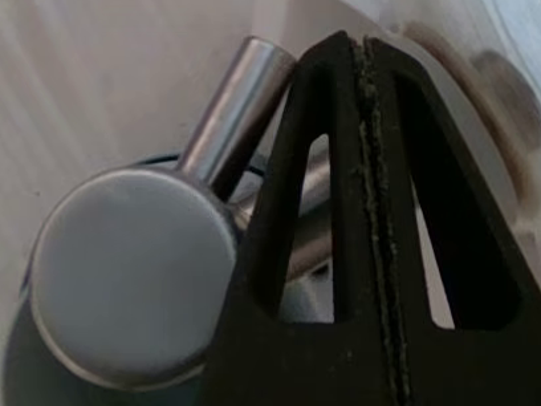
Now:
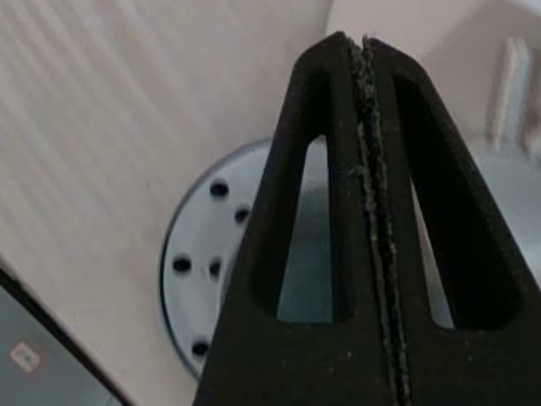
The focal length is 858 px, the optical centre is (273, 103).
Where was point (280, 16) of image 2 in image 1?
[211, 18]
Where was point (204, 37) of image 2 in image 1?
[122, 35]
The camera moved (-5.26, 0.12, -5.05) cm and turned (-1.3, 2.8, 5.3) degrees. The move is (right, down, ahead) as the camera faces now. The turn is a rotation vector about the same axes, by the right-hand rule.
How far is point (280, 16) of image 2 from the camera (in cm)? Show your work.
Match in image 1: (211, 18)
Lens distortion: small
Corrected for the turn = (211, 18) rotated by (1.3, -2.8, -5.3) degrees = (160, 6)
Parallax in x = 160 - 280 = -120 px
Pixels from centre = 160 - 273 = -113 px
Depth = (focal length · move right - pixels from centre · move ahead) / parallax = (858 · (-5.26) - (-113) · (-5.05)) / (-120) = (-4513.08 - 570.65) / (-120) = -5083.73 / (-120) = 42.4 cm
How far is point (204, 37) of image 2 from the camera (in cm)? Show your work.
Match in image 1: (122, 35)
Lens distortion: small
Corrected for the turn = (122, 35) rotated by (1.3, -2.8, -5.3) degrees = (71, 31)
Parallax in x = 71 - 204 = -133 px
Pixels from centre = 71 - 273 = -202 px
Depth = (focal length · move right - pixels from centre · move ahead) / parallax = (858 · (-5.26) - (-202) · (-5.05)) / (-133) = (-4513.08 - 1020.1) / (-133) = -5533.18 / (-133) = 41.6 cm
